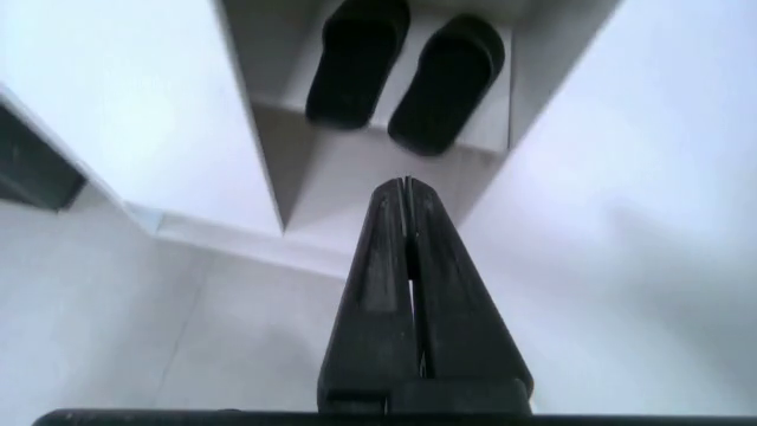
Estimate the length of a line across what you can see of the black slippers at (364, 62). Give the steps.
True size ≈ 9.3 cm
Opposite edges: (322, 53), (391, 69)
Size in pixels = √((391 − 322)² + (69 − 53)²) = 71 px
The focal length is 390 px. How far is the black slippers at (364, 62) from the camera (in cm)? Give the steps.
Depth = focal length × true size / size in pixels = 390 × 9.3 / 71 = 51.1 cm
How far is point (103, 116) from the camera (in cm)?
47.5
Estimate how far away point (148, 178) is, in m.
0.593
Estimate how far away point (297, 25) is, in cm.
54.0
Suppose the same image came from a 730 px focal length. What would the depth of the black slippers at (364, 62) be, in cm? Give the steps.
Depth = focal length × true size / size in pixels = 730 × 9.3 / 71 = 95.6 cm
